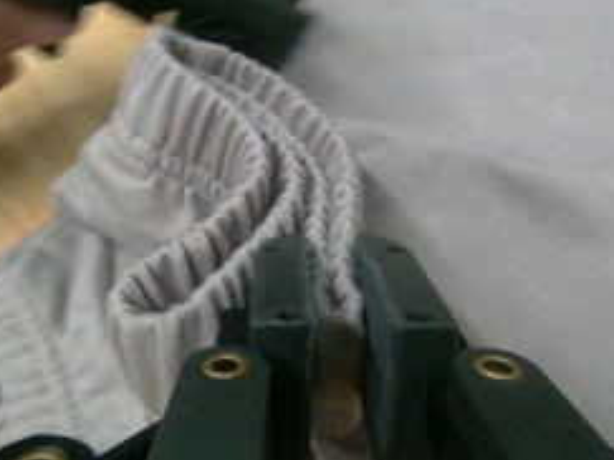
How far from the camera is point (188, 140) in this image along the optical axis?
0.138 metres

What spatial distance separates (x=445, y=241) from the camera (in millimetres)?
177

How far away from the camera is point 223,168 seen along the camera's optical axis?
0.138 meters

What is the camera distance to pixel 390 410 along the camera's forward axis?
0.077m

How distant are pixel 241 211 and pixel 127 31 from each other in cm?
22.2

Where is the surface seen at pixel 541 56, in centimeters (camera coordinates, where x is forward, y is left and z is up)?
(22.1, -9.1, 6.7)

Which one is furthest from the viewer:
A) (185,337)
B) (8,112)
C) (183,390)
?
(8,112)

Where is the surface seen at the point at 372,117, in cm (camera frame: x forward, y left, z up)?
(21.6, -2.5, 4.3)

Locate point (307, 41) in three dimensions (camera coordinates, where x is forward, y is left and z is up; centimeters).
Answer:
(25.5, 0.1, 8.5)

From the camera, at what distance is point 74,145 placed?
0.240 meters

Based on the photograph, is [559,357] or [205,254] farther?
[559,357]

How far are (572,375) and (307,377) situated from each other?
100 mm

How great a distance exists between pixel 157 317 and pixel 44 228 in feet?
0.445

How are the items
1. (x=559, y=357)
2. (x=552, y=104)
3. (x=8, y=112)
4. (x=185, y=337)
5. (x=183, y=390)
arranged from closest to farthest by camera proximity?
(x=183, y=390)
(x=185, y=337)
(x=559, y=357)
(x=552, y=104)
(x=8, y=112)

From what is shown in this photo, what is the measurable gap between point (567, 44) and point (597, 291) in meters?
0.113

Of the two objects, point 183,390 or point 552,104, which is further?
point 552,104

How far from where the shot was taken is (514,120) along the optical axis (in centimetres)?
20.3

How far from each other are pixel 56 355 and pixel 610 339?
0.159m

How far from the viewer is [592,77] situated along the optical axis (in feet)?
0.690

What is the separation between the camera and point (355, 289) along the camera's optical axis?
97mm

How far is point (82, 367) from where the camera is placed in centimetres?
16.0
